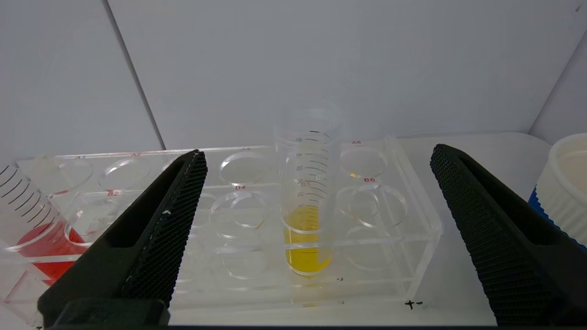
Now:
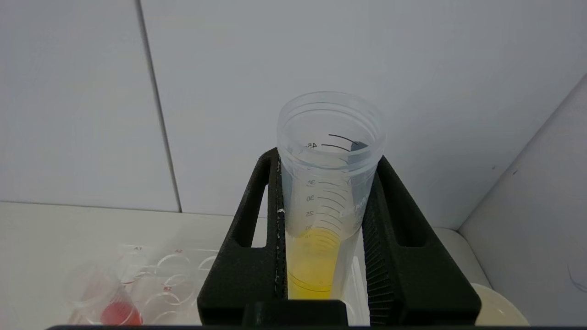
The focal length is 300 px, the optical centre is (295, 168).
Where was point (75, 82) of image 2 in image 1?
out of view
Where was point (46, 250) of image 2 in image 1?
out of view
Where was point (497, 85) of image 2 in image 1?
out of view
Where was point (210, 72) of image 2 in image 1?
out of view
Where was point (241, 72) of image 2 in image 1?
out of view
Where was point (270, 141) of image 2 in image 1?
[241, 10]
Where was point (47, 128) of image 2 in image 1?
out of view
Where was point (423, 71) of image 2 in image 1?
out of view
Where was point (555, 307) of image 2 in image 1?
out of view
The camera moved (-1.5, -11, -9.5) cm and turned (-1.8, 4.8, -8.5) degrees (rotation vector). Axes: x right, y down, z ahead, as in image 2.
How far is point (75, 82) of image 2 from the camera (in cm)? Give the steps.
In image 1: out of view, so can't triangulate
Estimated depth ≈ 27.2 cm
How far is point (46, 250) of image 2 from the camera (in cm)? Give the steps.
In image 1: out of view, so can't triangulate
Estimated depth ≈ 33.6 cm
